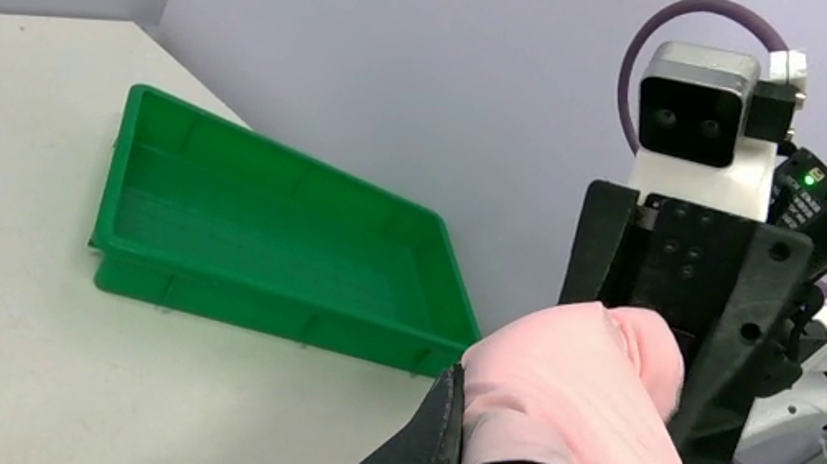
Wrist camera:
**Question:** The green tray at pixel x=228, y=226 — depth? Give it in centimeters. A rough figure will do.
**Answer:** About 66 centimeters

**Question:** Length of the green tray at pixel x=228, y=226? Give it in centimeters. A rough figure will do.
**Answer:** About 37 centimeters

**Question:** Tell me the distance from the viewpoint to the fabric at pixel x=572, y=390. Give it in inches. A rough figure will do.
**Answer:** About 5 inches

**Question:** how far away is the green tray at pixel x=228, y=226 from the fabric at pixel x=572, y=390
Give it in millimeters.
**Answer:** About 603 millimeters

